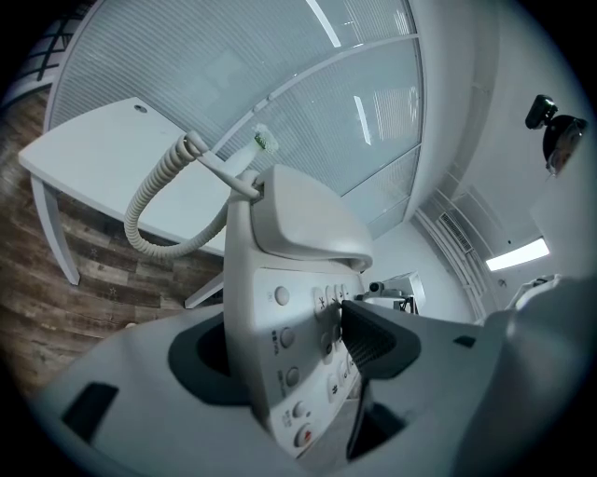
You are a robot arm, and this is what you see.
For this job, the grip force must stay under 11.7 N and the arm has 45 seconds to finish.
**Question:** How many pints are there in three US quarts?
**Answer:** Six pints

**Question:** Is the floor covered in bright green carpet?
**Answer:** No, the floor has a brown wood-plank look.

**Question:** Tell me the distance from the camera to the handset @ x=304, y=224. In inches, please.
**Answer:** 2.4 inches

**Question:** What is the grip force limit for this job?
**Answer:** The grip force must stay under 11.7 N.

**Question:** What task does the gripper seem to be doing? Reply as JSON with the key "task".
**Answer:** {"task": "gripping and holding a corded telephone"}

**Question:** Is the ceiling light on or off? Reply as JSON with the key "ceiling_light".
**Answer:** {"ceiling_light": "on"}

